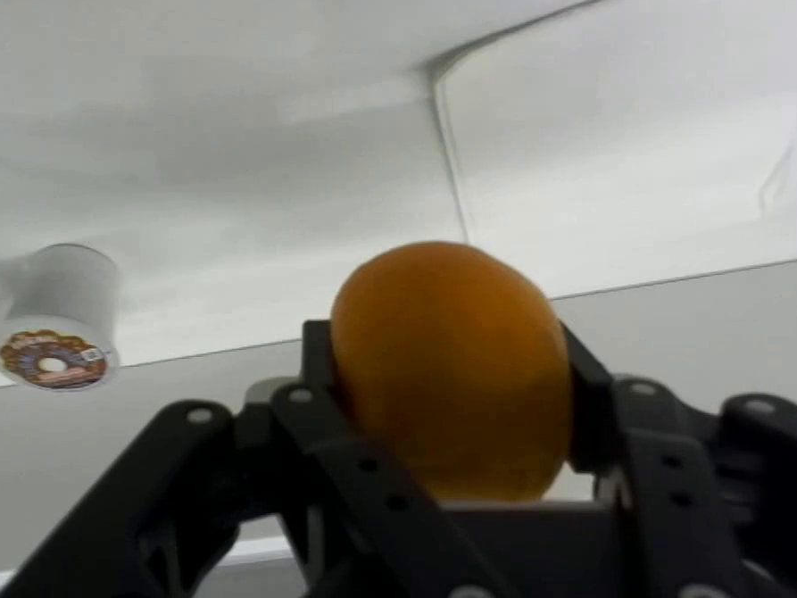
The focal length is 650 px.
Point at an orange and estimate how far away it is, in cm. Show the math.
Location: (444, 361)
Edges: (336, 371), (569, 371)
Apparent span = 569 - 336 = 233 px
Real span ~ 4.9 cm
Depth = focal length * real span / apparent span = 650 * 4.9 / 233 = 13.7 cm
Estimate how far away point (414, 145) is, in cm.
24.7
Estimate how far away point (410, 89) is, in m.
0.23
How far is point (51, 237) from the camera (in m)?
0.27
